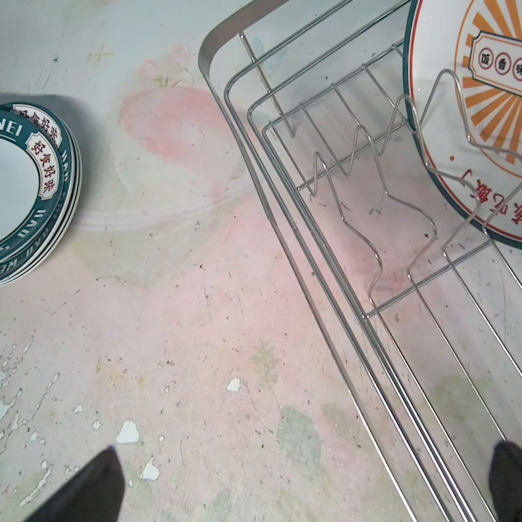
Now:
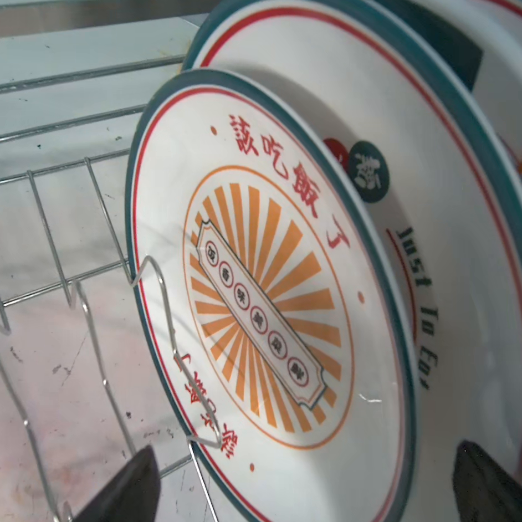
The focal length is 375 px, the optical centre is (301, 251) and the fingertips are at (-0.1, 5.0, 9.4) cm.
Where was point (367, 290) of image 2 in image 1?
out of view
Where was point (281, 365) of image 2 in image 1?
out of view
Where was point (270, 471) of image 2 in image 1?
out of view
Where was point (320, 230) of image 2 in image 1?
out of view
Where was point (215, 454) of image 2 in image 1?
[511, 229]
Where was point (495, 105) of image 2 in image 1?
out of view
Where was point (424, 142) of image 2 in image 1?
out of view
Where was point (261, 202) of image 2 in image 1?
out of view
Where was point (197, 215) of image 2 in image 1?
[468, 38]
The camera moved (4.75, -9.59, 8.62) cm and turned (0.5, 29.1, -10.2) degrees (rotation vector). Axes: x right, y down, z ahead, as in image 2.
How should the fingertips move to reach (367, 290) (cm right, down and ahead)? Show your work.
In image 1: out of view, so can't triangulate
Depth ≈ 10.0 cm
Right of the camera = (x - centre x) × depth / focal length = (367 - 301) × 10.0 / 375 = 1.8 cm
Down from the camera = (y - centre y) × depth / focal length = (290 - 251) × 10.0 / 375 = 1.0 cm
Offset = (right, down, depth) - fingertips = (1.8, 1.0, 10.0) - (-0.1, 5.0, 9.4) = (1.9, -4.0, 0.6) cm
If I closed now, would that point be between the fingertips? no
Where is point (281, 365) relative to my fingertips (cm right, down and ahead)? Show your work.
In image 1: out of view, so can't triangulate
Depth ≈ 14.9 cm
Right of the camera ≈ -0.8 cm
Down from the camera ≈ 4.3 cm
Offset = (right, down, depth) - fingertips = (-0.8, 4.3, 14.9) - (-0.1, 5.0, 9.4) = (-0.7, -0.7, 5.5) cm
If I closed now, would that point be between the fingertips? no
